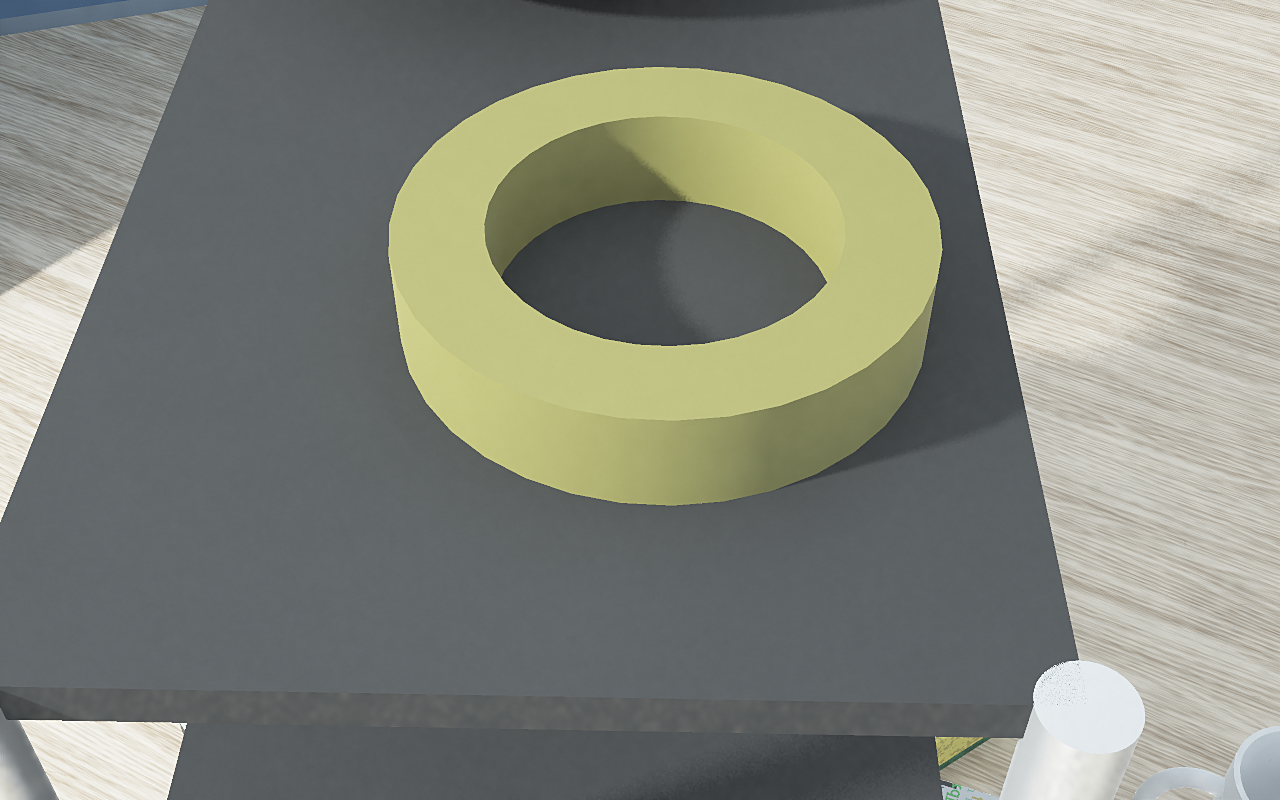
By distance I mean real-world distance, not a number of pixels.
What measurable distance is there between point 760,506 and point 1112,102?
1.134 m

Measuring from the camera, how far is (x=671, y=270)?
1.167 ft

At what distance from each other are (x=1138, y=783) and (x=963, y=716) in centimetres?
65.9

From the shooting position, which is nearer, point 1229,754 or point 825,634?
point 825,634

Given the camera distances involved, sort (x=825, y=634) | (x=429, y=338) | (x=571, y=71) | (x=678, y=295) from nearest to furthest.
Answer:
(x=825, y=634) → (x=429, y=338) → (x=678, y=295) → (x=571, y=71)

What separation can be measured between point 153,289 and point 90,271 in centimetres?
88.8

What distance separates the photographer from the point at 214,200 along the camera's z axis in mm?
373

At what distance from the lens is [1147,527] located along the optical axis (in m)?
1.008

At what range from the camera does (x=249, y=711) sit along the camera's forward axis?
281mm

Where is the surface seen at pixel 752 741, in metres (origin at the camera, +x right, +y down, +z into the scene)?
(0.030, 0.092, 0.423)

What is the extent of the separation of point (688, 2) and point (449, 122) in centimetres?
8.4

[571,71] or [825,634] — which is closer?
[825,634]

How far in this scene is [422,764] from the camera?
0.417 meters

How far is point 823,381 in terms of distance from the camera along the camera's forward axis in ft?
0.973

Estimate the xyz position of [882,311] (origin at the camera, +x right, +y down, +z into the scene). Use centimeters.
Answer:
(4.8, -1.8, 31.0)

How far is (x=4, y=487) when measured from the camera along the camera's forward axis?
3.377 ft

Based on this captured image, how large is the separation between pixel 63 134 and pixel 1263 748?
102.6cm

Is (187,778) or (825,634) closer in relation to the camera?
(825,634)

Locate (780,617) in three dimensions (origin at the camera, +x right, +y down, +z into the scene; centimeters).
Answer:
(2.6, 4.0, 28.8)

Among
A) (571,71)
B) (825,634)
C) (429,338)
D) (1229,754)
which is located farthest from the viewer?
(1229,754)

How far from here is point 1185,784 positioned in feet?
2.537

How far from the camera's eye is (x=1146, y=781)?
790 millimetres

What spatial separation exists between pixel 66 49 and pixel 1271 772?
1.138 m
